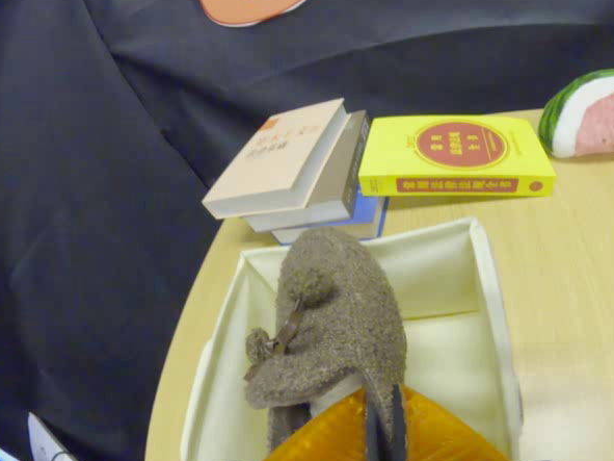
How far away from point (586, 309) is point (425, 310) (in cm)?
17.4

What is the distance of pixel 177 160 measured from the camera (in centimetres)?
91.7

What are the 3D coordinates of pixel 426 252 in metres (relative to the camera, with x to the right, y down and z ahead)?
(0.079, 0.017, 0.214)

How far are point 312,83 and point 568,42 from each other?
618 mm

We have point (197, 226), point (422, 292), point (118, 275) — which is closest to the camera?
point (422, 292)

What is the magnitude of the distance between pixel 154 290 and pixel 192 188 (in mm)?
351

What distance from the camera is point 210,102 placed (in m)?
0.822

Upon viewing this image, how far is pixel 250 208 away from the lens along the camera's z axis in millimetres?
467

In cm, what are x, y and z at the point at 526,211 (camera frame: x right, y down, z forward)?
(28.5, -3.1, 37.3)

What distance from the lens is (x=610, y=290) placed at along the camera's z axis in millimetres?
237

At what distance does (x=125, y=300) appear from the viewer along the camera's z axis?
79.6 cm

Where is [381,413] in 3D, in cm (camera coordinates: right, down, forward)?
(2.4, 8.1, 10.9)

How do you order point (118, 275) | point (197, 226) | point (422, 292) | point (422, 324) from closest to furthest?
point (422, 292) < point (422, 324) < point (118, 275) < point (197, 226)

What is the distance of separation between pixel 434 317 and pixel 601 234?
0.814 ft

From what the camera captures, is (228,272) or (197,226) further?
(197,226)

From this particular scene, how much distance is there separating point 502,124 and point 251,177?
402 millimetres

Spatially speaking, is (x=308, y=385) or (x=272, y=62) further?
(x=272, y=62)

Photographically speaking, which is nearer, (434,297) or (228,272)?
(434,297)

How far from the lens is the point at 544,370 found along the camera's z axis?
0.723 feet

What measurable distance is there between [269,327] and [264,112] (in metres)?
0.694

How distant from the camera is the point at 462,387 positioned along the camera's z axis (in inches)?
9.57

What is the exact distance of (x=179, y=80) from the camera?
2.561 ft

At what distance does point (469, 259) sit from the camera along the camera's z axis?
0.211 meters
